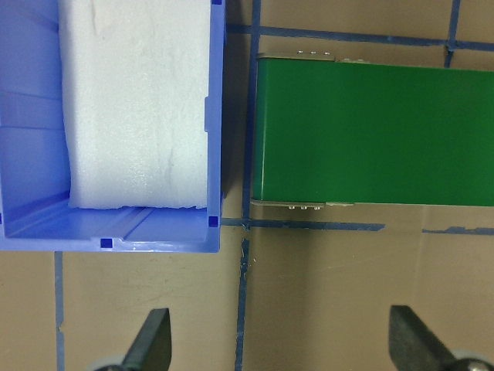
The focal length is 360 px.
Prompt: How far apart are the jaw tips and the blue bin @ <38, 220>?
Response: I estimate 30.7 centimetres.

